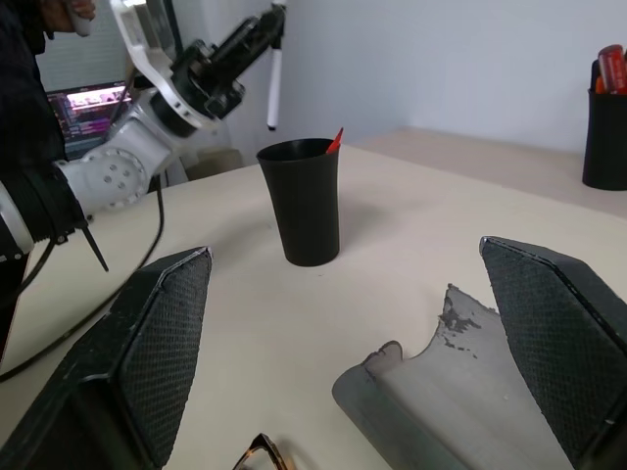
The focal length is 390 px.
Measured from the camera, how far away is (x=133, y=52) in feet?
1.018

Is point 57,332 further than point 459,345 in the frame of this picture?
Yes

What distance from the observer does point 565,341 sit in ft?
0.225

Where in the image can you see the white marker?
(272, 85)

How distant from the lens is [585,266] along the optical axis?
73 millimetres

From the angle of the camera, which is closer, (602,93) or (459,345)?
(459,345)

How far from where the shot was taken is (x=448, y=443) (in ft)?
0.687

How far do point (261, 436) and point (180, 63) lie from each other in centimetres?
29.5

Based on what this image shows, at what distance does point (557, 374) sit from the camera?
0.071 meters

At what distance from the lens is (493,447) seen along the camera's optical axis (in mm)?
206

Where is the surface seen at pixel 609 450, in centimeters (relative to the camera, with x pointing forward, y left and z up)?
(6.1, -4.7, -3.4)

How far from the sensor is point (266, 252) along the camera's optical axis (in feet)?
1.448

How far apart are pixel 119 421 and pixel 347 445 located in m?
0.196

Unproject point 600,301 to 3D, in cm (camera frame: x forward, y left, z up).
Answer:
(6.4, -4.9, -1.1)

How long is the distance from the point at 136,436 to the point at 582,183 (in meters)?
0.595

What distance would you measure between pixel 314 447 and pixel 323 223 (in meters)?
0.209

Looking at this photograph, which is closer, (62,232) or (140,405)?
(140,405)

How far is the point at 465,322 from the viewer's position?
0.257m
